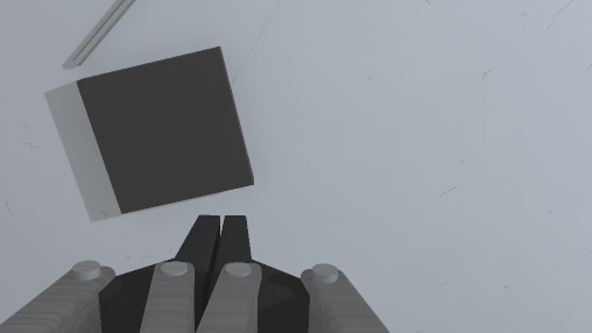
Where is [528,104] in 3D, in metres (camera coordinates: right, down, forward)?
(0.092, -0.025, 0.216)

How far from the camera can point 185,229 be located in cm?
22.3

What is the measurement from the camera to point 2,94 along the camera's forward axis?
20.3cm

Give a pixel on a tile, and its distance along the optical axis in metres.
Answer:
[168, 129], 0.202 metres

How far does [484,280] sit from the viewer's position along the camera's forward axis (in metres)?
0.238

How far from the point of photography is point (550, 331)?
0.247 meters

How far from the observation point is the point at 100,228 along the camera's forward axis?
22.1 cm

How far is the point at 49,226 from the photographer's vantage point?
8.64 inches

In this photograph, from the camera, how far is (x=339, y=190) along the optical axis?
0.728ft

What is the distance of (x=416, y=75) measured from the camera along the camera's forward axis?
0.688ft

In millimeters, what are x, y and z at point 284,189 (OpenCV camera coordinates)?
(-5, 9, 220)

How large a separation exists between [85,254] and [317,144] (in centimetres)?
10.8

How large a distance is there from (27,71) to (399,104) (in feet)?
0.468
